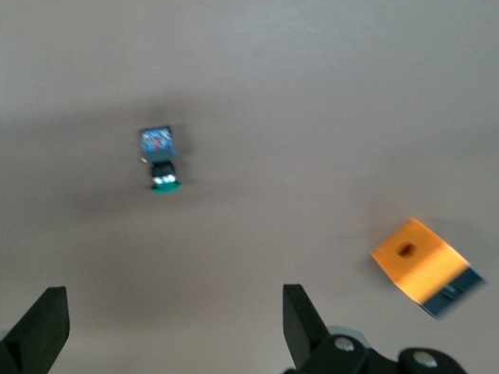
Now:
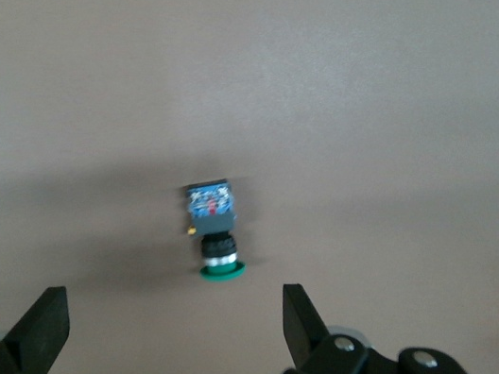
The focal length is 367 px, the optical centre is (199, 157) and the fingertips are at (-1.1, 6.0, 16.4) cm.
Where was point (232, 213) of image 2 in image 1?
[173, 149]
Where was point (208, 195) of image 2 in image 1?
[154, 137]
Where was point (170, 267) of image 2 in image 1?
[130, 184]
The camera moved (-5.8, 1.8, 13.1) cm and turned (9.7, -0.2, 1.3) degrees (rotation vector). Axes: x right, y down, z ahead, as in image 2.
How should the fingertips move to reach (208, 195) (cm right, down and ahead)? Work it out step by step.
Match in image 1: (154, 137)
Lens distortion: small
With the camera's turn undone = (154, 137) rotated by (-9.7, 0.2, -1.3) degrees = (155, 200)
Disparity in x = 155 - 208 = -53 px
Pixels from centre = 155 - 199 = -44 px
Depth = (focal length × move right - pixels from centre × move ahead) / disparity = (367 × (-5.8) - (-44) × 13.1) / (-53) = (-2128.6 - (-576.4)) / (-53) = -1552.2 / (-53) = 29.3 cm
Right of the camera = (x - centre x) × depth / focal length = (208 - 199) × 29.3 / 367 = 0.7 cm
Down from the camera = (y - centre y) × depth / focal length = (195 - 157) × 29.3 / 367 = 3.0 cm
Offset = (right, down, depth) - fingertips = (0.7, 3.0, 29.3) - (-1.1, 6.0, 16.4) = (1.8, -3.0, 12.9) cm
Is that point where the fingertips would close? no
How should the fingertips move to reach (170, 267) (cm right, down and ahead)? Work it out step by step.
Match in image 1: (130, 184)
Lens distortion: small
With the camera's turn undone = (130, 184) rotated by (-9.7, 0.2, -1.3) degrees = (131, 249)
Disparity in x = 131 - 170 = -39 px
Pixels from centre = 131 - 199 = -68 px
Depth = (focal length × move right - pixels from centre × move ahead) / disparity = (367 × (-5.8) - (-68) × 13.1) / (-39) = (-2128.6 - (-890.8)) / (-39) = -1237.8 / (-39) = 31.7 cm
Right of the camera = (x - centre x) × depth / focal length = (170 - 199) × 31.7 / 367 = -2.5 cm
Down from the camera = (y - centre y) × depth / focal length = (267 - 157) × 31.7 / 367 = 9.5 cm
Offset = (right, down, depth) - fingertips = (-2.5, 9.5, 31.7) - (-1.1, 6.0, 16.4) = (-1.4, 3.5, 15.3) cm
Is that point where the fingertips would close? no
